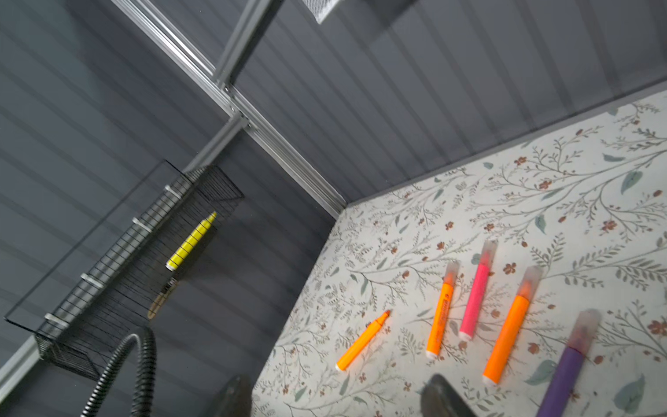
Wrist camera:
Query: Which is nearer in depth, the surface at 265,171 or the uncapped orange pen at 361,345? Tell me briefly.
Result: the uncapped orange pen at 361,345
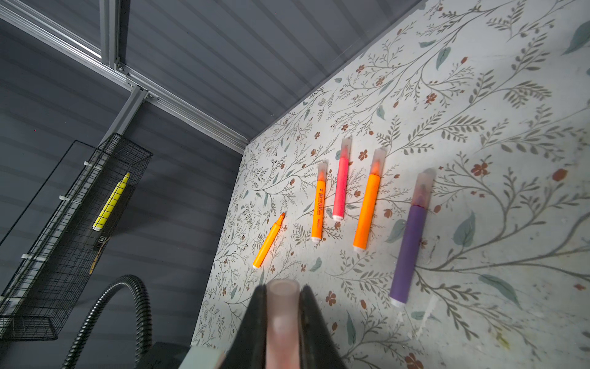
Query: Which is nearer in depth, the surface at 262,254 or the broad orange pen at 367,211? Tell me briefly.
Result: the broad orange pen at 367,211
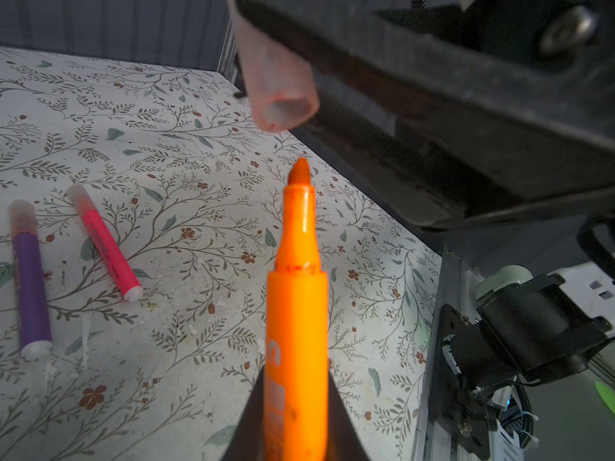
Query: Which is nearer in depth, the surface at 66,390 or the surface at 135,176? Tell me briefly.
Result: the surface at 66,390
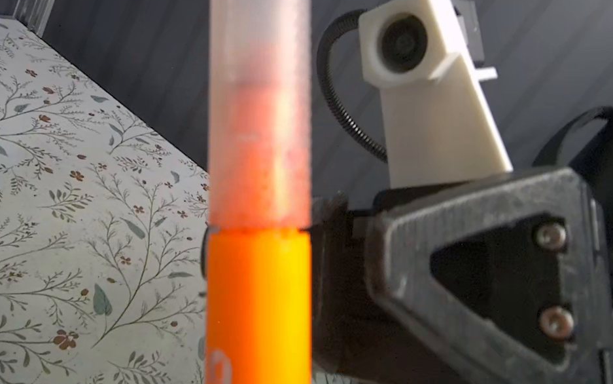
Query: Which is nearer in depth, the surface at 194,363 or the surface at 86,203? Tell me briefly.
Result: the surface at 194,363
